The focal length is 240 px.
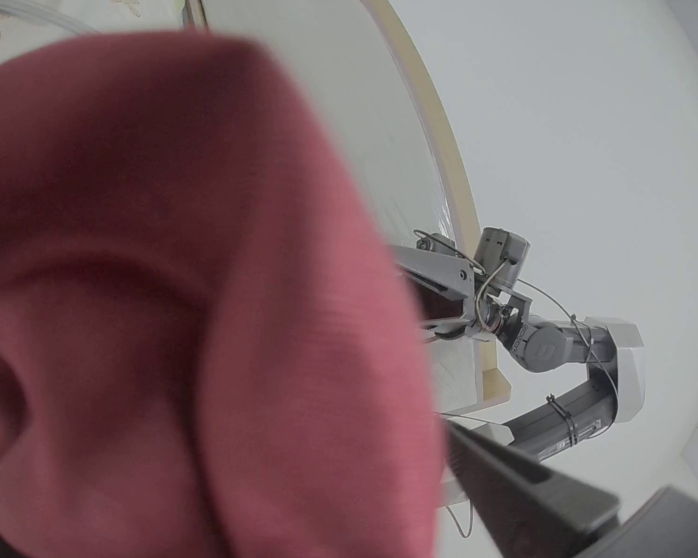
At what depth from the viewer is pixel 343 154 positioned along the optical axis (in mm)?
376

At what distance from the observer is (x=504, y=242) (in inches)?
9.17

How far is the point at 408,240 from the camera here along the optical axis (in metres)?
0.397

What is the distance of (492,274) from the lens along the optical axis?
234mm

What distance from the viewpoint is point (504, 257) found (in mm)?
224

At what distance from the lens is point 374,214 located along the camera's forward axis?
0.392 metres
